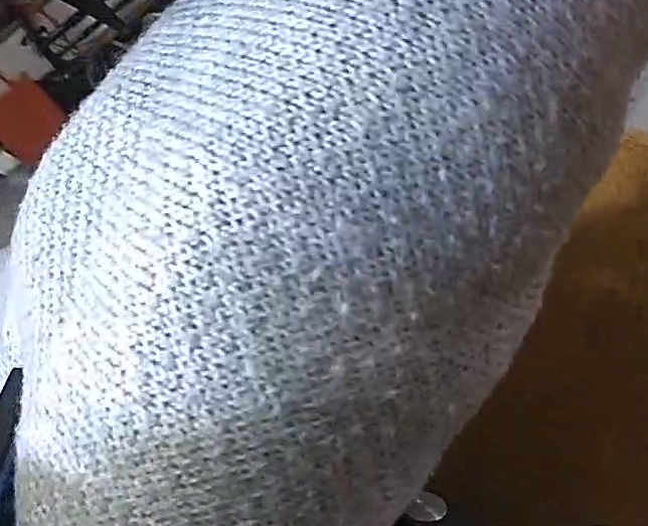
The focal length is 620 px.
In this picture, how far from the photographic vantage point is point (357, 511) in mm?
70

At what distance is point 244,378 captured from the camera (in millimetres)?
62

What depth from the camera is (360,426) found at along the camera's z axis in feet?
0.218

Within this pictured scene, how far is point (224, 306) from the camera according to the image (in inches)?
2.41

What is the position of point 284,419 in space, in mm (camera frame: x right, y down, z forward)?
(-4, 16, 64)

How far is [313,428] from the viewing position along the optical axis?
65 millimetres

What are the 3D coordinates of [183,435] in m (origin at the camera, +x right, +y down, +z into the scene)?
(-0.014, 0.018, 0.062)

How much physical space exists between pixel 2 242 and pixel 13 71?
2.118 ft

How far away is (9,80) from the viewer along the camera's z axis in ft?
5.863

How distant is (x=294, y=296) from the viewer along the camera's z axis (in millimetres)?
62

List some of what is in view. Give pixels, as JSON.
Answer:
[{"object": "light grey knit garment", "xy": [321, 192]}]

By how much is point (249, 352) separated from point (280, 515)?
0.020 meters

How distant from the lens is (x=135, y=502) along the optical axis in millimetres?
63
